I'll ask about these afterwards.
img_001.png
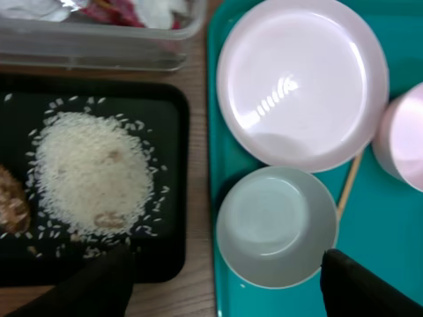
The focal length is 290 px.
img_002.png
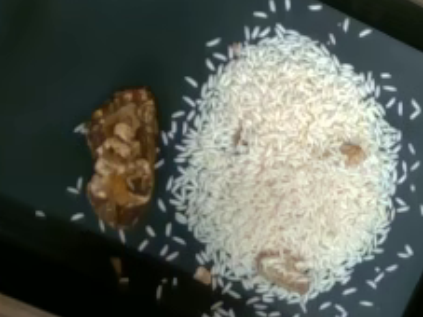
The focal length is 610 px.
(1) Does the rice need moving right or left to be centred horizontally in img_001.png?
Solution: Right
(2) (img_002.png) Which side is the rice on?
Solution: Right
